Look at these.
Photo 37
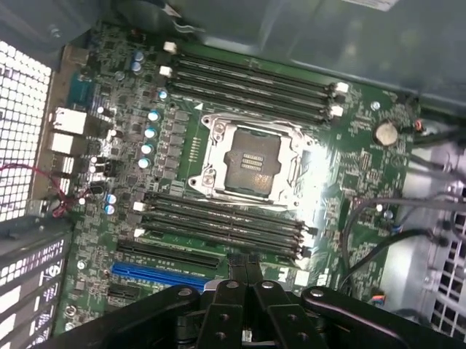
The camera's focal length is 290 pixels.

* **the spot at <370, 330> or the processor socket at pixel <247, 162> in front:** The spot at <370, 330>
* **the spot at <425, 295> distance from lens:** 282 mm
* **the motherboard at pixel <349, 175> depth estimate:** 261 mm
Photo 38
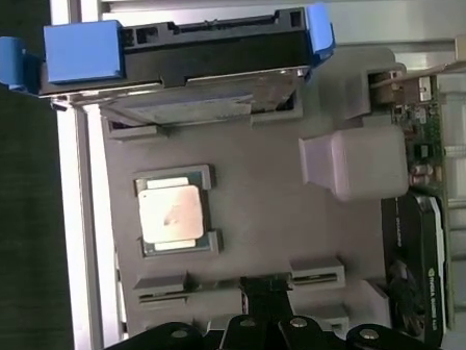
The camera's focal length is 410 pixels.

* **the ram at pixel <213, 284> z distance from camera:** 300 mm
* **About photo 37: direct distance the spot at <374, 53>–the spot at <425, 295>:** 239 mm
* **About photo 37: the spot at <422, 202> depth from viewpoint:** 217 mm
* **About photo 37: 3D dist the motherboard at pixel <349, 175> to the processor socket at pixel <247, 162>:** 95 mm
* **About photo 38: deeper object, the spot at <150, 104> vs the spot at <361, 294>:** The spot at <361, 294>
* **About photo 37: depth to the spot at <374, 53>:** 204 mm
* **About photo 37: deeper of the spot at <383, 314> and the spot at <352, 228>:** The spot at <352, 228>
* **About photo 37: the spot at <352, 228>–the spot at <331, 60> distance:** 149 mm
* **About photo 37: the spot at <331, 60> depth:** 232 mm
